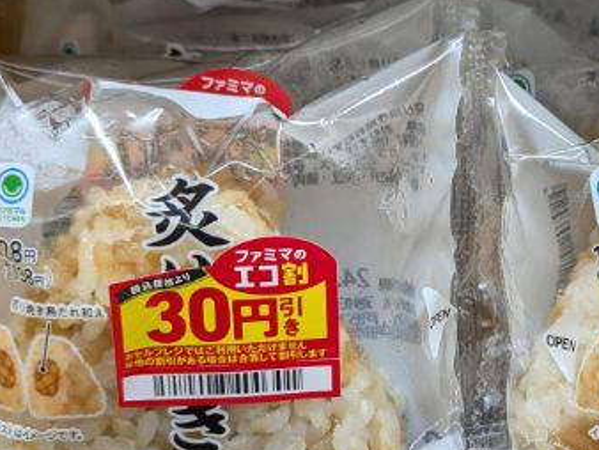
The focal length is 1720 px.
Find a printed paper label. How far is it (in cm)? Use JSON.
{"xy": [231, 328], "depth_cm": 35.4}
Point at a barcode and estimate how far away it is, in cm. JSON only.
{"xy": [229, 383], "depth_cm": 35.5}
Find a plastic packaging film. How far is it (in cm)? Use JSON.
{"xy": [178, 218], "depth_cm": 35.8}
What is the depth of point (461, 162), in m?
0.407
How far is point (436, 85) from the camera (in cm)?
39.5
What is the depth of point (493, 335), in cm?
40.4
